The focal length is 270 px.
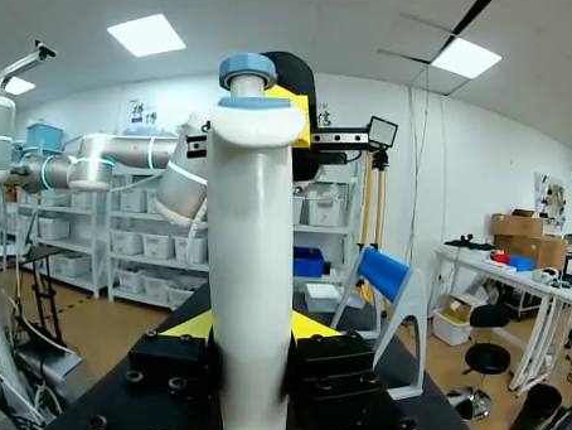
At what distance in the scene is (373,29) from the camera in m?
1.787

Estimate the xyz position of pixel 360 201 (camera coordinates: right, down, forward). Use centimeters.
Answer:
(63.0, -11.5, 216.9)

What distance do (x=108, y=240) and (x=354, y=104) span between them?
2.981 meters

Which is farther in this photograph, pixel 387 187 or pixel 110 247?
pixel 387 187

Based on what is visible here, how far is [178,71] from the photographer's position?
8.604 feet

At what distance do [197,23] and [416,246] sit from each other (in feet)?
10.331

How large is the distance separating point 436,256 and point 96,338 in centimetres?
350.3

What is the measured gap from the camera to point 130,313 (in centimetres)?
208.4

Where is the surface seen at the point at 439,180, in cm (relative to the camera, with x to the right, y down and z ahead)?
(181.1, -39.2, 273.9)

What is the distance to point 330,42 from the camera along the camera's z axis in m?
2.078

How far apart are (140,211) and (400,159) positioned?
9.068 feet

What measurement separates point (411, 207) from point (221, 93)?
246.5cm

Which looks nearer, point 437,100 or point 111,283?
point 111,283

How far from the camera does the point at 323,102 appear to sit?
8.890 feet

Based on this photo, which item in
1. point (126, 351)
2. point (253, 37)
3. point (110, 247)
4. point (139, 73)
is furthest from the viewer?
point (139, 73)

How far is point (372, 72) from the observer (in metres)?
2.545

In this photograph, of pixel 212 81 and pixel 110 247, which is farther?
pixel 212 81

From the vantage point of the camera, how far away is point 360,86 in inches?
106.54

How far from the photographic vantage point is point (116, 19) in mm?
1459

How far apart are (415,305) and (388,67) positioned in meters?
2.780

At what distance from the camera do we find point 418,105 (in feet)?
8.910

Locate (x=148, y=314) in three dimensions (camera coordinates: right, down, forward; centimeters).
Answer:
(-128.0, 95.2, 214.2)

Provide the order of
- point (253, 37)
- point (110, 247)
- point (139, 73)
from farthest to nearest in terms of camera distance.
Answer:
1. point (139, 73)
2. point (110, 247)
3. point (253, 37)
